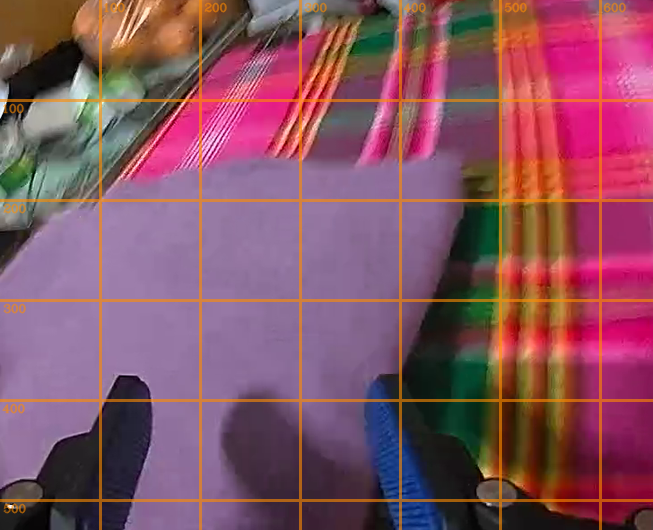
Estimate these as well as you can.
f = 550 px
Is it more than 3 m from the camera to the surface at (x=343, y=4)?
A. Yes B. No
B.
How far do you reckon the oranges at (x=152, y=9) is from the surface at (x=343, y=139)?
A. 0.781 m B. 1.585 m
A.
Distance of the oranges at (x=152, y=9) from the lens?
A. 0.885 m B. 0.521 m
A.
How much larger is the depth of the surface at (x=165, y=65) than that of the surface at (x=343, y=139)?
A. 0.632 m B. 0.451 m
A.
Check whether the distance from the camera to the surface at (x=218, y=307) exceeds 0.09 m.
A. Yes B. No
A.
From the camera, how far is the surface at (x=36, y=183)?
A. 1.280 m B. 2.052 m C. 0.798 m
C.
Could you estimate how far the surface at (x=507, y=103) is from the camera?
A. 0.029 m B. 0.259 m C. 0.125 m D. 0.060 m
B.
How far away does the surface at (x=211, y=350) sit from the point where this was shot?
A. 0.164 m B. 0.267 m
A.
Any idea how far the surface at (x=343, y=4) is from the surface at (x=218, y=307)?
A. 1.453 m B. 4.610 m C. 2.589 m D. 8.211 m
A.
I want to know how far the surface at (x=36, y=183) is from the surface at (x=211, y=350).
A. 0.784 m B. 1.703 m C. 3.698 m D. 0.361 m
A.
